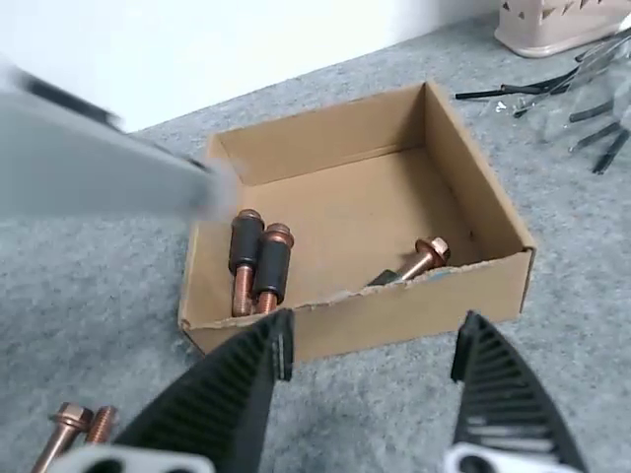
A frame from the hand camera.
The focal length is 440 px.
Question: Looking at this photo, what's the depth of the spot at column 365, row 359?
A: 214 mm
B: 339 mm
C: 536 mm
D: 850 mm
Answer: A

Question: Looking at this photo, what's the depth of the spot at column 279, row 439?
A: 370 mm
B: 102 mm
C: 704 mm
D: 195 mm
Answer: D

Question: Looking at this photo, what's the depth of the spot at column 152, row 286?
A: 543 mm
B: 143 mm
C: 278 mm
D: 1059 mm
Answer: C

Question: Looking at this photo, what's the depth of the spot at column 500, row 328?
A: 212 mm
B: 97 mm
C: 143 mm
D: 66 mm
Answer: A

